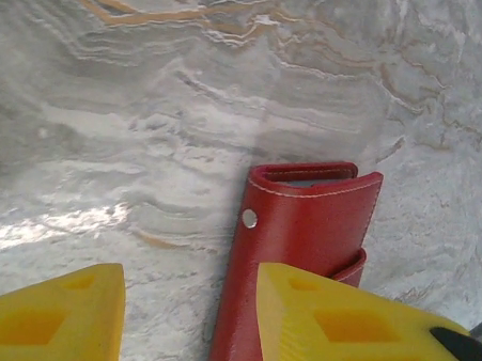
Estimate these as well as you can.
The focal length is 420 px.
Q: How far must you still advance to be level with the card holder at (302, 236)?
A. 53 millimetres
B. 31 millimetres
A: A
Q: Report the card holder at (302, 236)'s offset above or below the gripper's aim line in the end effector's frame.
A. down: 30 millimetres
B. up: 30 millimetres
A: A
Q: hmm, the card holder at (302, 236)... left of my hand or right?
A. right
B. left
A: A
